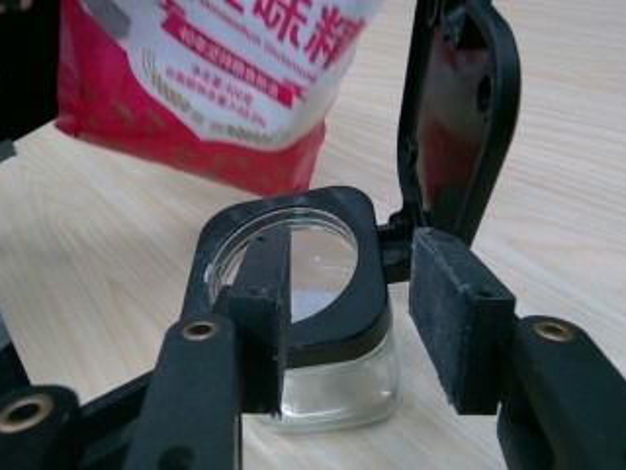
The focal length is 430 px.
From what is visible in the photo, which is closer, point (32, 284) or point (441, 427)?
point (441, 427)

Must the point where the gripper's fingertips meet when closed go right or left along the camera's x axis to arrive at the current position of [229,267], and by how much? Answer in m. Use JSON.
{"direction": "left", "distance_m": 0.043}

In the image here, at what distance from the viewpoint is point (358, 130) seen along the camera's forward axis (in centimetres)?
34.6

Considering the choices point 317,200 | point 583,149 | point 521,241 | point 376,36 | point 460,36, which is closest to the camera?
point 460,36

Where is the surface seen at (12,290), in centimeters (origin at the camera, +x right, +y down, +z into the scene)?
(-21.9, 4.1, 30.9)

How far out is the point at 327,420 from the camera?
0.638ft

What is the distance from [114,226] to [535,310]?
0.297 meters

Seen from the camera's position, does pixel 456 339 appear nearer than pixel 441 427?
Yes

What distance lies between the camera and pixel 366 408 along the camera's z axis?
7.59 inches

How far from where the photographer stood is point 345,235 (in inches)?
6.55

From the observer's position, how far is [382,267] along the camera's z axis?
148mm

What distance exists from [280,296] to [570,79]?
35.6 cm

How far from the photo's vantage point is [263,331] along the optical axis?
7.4 cm

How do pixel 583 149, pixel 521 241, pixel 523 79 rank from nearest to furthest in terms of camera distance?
1. pixel 521 241
2. pixel 583 149
3. pixel 523 79

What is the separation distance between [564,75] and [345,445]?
0.326 meters

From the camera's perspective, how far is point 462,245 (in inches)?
3.58

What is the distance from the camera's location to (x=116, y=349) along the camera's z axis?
25.2 centimetres

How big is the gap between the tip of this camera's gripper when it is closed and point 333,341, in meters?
0.034

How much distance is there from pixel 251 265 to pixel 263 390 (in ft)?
0.079

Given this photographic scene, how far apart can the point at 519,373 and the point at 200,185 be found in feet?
1.025

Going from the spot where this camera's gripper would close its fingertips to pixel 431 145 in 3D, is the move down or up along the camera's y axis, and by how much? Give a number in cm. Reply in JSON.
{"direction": "up", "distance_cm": 3.5}

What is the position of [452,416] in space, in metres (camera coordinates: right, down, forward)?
(0.061, 0.079, 0.184)

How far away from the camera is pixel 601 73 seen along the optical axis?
1.078 ft

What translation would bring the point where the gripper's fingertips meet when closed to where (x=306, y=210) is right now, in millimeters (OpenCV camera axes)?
(-12, -16, 62)

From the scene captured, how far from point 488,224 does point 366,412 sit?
0.132 m

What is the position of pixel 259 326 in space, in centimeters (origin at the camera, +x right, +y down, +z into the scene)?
(-0.9, 1.6, 7.4)

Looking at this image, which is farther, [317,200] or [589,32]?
[589,32]
